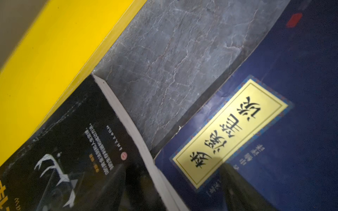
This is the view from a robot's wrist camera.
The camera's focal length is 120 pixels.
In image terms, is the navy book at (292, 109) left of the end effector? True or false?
False.
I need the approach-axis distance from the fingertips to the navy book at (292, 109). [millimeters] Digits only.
11
